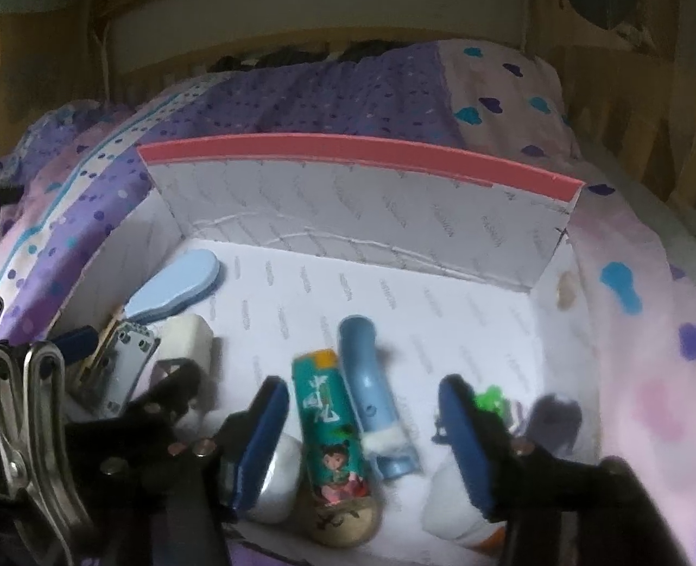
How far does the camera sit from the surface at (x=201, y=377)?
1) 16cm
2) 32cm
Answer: 1
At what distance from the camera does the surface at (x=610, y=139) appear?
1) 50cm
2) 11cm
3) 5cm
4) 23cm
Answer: 1
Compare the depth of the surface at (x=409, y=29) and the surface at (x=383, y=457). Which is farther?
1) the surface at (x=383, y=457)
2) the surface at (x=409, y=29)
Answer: 2
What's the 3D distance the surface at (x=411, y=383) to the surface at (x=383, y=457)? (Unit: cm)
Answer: 5cm.
